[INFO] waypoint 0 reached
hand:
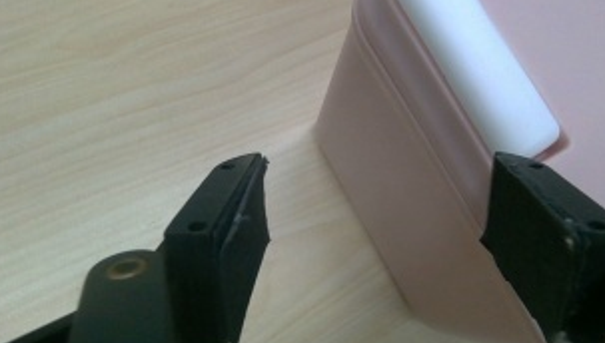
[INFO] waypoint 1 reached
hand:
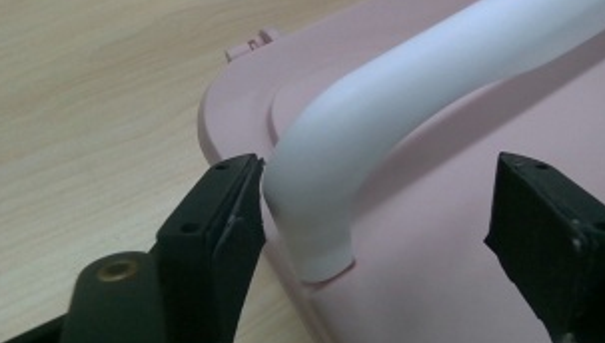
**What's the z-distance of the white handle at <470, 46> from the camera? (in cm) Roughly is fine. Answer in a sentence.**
The white handle at <470, 46> sits 8 centimetres from the camera.

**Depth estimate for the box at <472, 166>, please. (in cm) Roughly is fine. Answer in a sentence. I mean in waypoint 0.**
The camera is separated from the box at <472, 166> by 12 centimetres.

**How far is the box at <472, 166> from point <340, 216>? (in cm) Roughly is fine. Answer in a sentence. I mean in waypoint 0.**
The actual distance between the box at <472, 166> and point <340, 216> is close to 14 centimetres.

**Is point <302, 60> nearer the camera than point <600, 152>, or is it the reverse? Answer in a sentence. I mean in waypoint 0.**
Of point <302, 60> and point <600, 152>, the one in front from the camera's view is point <600, 152>.

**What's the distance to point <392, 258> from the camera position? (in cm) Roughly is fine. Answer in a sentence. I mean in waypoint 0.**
Point <392, 258> sits 23 centimetres from the camera.

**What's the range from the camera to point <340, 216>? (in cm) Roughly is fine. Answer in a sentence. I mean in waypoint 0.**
Point <340, 216> has a depth from the camera of 25 centimetres.

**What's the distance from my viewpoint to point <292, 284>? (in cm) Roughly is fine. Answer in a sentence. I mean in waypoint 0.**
As far as I can tell, point <292, 284> is 24 centimetres from the camera.

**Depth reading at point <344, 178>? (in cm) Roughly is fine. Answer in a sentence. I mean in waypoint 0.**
The distance from the camera to point <344, 178> comes out to 24 centimetres.

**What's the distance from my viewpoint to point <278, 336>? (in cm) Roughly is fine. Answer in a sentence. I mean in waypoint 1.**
Point <278, 336> is at a depth of 27 centimetres.

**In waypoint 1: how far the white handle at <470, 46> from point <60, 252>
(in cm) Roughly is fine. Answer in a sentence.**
A string stretched from the white handle at <470, 46> to point <60, 252> would measure 27 centimetres.

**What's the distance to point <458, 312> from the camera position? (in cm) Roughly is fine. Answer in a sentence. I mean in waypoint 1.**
Along the camera's viewing axis, point <458, 312> is 14 centimetres out.

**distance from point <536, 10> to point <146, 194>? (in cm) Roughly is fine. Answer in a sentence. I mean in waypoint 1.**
Point <146, 194> lies at a distance from point <536, 10> of about 25 centimetres.

